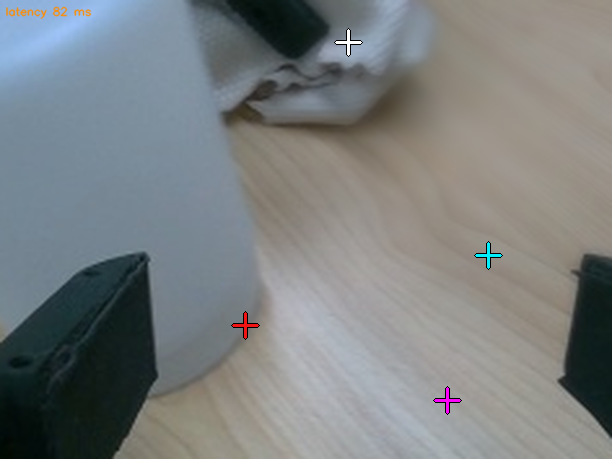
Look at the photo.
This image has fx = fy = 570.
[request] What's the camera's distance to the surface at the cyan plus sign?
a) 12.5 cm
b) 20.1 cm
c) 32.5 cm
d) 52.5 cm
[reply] b) 20.1 cm
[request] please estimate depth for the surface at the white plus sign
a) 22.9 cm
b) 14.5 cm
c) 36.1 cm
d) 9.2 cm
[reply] a) 22.9 cm
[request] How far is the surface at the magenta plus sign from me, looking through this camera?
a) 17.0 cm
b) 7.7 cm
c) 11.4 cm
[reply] a) 17.0 cm
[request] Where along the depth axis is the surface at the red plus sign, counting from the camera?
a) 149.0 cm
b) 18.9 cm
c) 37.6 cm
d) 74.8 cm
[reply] b) 18.9 cm
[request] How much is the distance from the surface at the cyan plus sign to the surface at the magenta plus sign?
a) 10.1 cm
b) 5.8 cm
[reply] b) 5.8 cm
